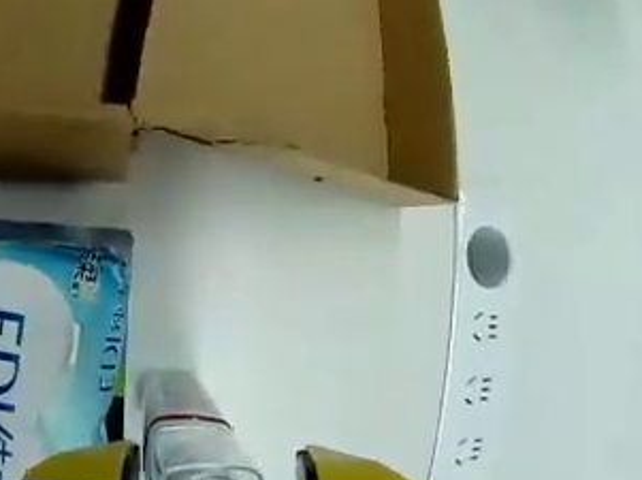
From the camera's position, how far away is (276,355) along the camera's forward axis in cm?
22.6

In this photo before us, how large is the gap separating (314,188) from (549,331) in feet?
0.721

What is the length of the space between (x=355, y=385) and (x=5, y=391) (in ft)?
0.586

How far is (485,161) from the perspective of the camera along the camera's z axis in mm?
297

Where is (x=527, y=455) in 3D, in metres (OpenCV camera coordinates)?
(0.173, 0.165, 0.302)

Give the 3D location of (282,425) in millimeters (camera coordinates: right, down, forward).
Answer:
(-17, 98, 224)

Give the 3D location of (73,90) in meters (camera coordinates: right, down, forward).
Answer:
(-0.120, -0.077, 0.191)

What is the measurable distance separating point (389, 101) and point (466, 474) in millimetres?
249

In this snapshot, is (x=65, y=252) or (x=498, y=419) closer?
(x=65, y=252)

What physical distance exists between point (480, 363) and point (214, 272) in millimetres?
186

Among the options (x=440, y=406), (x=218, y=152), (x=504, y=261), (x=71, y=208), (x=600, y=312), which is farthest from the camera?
(x=600, y=312)

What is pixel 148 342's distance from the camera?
200mm

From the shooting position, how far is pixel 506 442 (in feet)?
0.955

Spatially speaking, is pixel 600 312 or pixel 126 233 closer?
pixel 126 233

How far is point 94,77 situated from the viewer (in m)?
0.197

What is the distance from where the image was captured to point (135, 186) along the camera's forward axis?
0.670 feet

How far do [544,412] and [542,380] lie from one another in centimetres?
2.9

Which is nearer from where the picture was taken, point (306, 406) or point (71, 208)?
point (71, 208)

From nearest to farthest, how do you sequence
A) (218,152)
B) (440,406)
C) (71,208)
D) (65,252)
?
(65,252), (71,208), (218,152), (440,406)

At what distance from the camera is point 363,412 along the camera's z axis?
0.244 meters

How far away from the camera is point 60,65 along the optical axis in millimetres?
189

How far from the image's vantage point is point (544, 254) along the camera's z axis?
31.6 cm

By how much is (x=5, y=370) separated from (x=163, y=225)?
107mm
